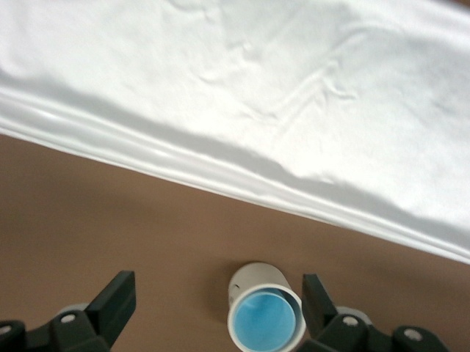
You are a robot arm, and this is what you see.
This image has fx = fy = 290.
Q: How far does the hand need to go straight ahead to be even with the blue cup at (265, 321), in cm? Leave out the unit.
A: 17.1
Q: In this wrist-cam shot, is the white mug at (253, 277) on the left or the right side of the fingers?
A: right
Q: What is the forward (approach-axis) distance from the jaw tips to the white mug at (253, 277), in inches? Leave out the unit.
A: 7.7
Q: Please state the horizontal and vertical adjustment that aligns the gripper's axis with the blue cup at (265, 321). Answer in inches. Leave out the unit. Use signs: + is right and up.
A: (+1.7, -5.0)
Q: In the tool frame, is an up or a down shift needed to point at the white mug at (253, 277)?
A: down
